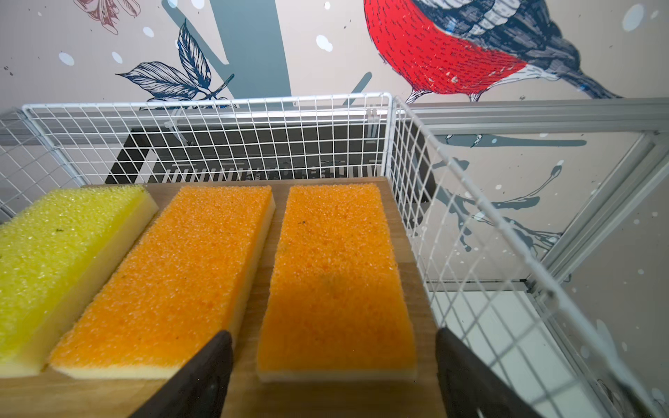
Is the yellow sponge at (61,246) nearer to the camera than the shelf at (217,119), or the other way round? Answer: The yellow sponge
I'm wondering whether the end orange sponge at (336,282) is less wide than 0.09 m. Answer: Yes
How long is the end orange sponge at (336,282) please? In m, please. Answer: 0.115 m
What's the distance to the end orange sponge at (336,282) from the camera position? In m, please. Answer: 0.120 m
